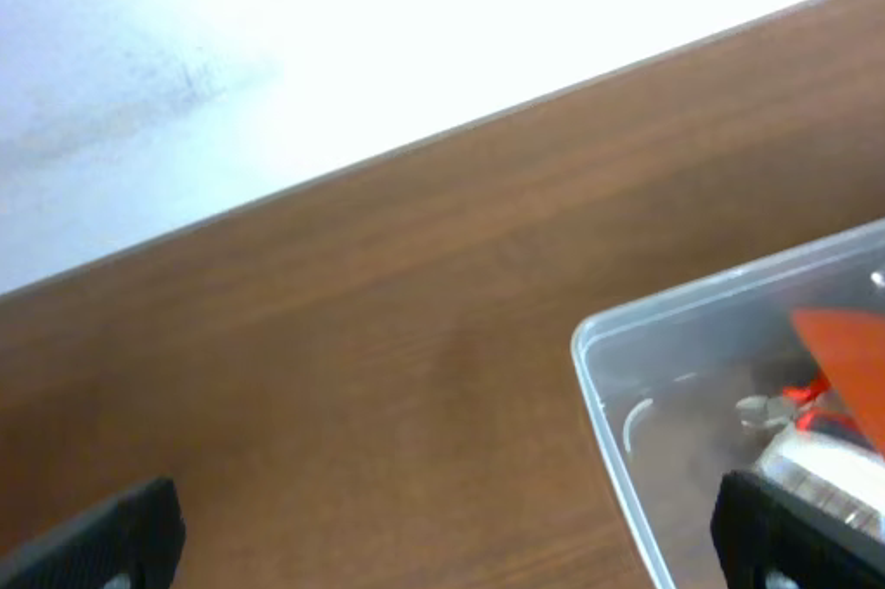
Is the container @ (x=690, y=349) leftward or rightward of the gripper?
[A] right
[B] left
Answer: [A]
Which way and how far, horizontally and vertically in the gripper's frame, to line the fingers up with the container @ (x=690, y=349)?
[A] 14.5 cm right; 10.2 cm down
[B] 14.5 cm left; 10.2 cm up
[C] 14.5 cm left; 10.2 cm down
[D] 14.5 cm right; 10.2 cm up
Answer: [A]
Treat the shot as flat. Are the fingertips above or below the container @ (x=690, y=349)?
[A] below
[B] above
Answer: [A]
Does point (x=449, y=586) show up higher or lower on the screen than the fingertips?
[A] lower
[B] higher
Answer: [A]
